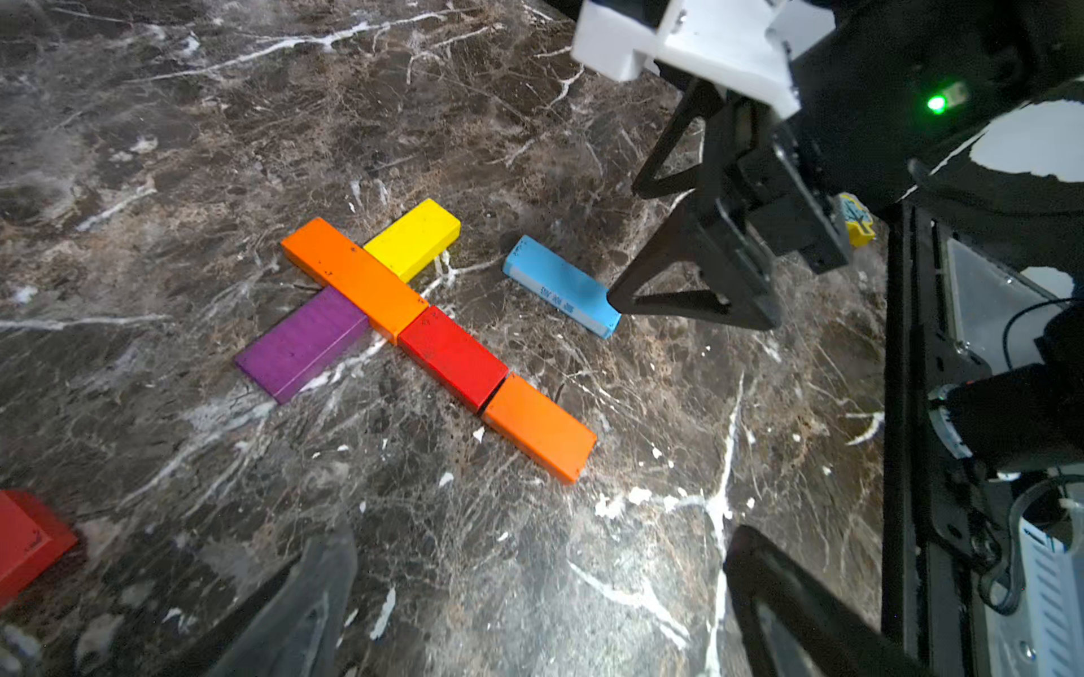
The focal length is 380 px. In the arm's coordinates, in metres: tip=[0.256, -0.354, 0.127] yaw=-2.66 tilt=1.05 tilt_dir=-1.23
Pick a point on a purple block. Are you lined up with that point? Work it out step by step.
Purple block: at (295, 351)
Going straight down, the gripper lands at: (478, 562)
Gap right in the picture ≈ -0.104 m
Gap up in the picture ≈ 0.088 m
Picture right, in the arm's axes = (cos(yaw), sin(yaw)) = (cos(-2.66), sin(-2.66)) = (-0.886, -0.463)
Picture up, in the arm's axes = (-sin(yaw), cos(yaw)) = (0.463, -0.886)
Move = gap right × picture right + gap up × picture up = -0.104 × (-0.886, -0.463) + 0.088 × (0.463, -0.886) = (0.133, -0.030) m
Goal = tip + move = (0.256, -0.354) + (0.133, -0.030) = (0.389, -0.384) m
Length of the move = √(0.133² + (-0.030)²) = 0.136 m
Lined up (within 0.02 m)? 0.136 ≥ 0.02, so no
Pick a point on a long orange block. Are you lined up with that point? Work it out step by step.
Long orange block: at (322, 250)
Going straight down, the gripper lands at: (478, 562)
Gap right in the picture ≈ -0.108 m
Gap up in the picture ≈ 0.150 m
Picture right, in the arm's axes = (cos(yaw), sin(yaw)) = (cos(-2.66), sin(-2.66)) = (-0.886, -0.463)
Picture up, in the arm's axes = (-sin(yaw), cos(yaw)) = (0.463, -0.886)
Move = gap right × picture right + gap up × picture up = -0.108 × (-0.886, -0.463) + 0.150 × (0.463, -0.886) = (0.165, -0.083) m
Goal = tip + move = (0.256, -0.354) + (0.165, -0.083) = (0.421, -0.437) m
Length of the move = √(0.165² + (-0.083)²) = 0.185 m
Lined up (within 0.02 m)? 0.185 ≥ 0.02, so no
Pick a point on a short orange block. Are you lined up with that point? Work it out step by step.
Short orange block: at (525, 414)
Going straight down, the gripper lands at: (478, 562)
Gap right in the picture ≈ 0.019 m
Gap up in the picture ≈ 0.067 m
Picture right, in the arm's axes = (cos(yaw), sin(yaw)) = (cos(-2.66), sin(-2.66)) = (-0.886, -0.463)
Picture up, in the arm's axes = (-sin(yaw), cos(yaw)) = (0.463, -0.886)
Move = gap right × picture right + gap up × picture up = 0.019 × (-0.886, -0.463) + 0.067 × (0.463, -0.886) = (0.014, -0.068) m
Goal = tip + move = (0.256, -0.354) + (0.014, -0.068) = (0.270, -0.422) m
Length of the move = √(0.014² + (-0.068)²) = 0.069 m
Lined up (within 0.02 m)? 0.069 ≥ 0.02, so no
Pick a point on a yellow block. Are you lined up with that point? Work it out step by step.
Yellow block: at (419, 236)
Going straight down, the gripper lands at: (478, 562)
Gap right in the picture ≈ -0.054 m
Gap up in the picture ≈ 0.173 m
Picture right, in the arm's axes = (cos(yaw), sin(yaw)) = (cos(-2.66), sin(-2.66)) = (-0.886, -0.463)
Picture up, in the arm's axes = (-sin(yaw), cos(yaw)) = (0.463, -0.886)
Move = gap right × picture right + gap up × picture up = -0.054 × (-0.886, -0.463) + 0.173 × (0.463, -0.886) = (0.128, -0.128) m
Goal = tip + move = (0.256, -0.354) + (0.128, -0.128) = (0.384, -0.482) m
Length of the move = √(0.128² + (-0.128)²) = 0.181 m
Lined up (within 0.02 m)? 0.181 ≥ 0.02, so no
